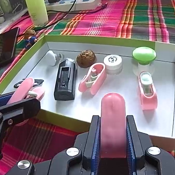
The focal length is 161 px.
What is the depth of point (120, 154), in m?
0.100
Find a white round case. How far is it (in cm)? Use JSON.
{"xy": [113, 62], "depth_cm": 22.7}
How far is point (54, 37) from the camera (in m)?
0.274
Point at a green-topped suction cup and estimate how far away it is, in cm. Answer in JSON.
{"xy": [143, 56], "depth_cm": 21.1}
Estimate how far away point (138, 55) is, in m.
0.214
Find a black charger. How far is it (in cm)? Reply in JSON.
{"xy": [65, 79], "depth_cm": 21.0}
